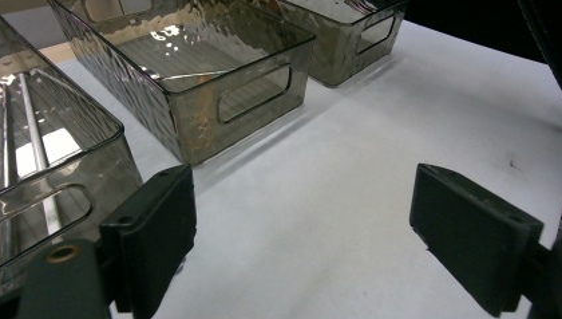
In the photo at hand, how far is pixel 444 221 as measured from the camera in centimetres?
8.1

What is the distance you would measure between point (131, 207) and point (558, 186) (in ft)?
1.15

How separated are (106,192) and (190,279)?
0.08 metres

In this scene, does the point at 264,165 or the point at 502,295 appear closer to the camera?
the point at 502,295

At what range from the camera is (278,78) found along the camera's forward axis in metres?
0.33

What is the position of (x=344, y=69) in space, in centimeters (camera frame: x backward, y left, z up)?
(-33.8, -7.4, 10.5)

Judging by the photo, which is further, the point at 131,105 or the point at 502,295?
the point at 131,105

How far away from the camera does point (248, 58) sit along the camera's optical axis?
0.35 meters

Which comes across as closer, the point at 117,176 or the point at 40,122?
the point at 117,176

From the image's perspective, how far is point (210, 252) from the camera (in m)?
0.20

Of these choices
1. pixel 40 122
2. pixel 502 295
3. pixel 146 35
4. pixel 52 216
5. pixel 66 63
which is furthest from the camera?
pixel 146 35

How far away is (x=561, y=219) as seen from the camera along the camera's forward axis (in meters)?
0.24

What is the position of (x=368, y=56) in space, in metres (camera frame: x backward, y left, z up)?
(-0.370, -0.112, 0.131)

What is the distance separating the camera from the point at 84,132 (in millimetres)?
262

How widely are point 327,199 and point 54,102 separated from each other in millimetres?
282

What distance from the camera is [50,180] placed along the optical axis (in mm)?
146

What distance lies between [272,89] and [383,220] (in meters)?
0.19

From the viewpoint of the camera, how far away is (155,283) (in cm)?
6.8

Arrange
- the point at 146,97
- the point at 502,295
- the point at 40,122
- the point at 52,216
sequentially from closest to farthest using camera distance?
the point at 502,295 → the point at 52,216 → the point at 146,97 → the point at 40,122

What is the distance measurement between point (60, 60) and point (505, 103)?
546 millimetres

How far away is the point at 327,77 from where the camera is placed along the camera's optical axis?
34.3 centimetres

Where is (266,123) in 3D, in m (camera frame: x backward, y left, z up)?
(-0.290, 0.014, 0.035)

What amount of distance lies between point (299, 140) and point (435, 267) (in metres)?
0.15
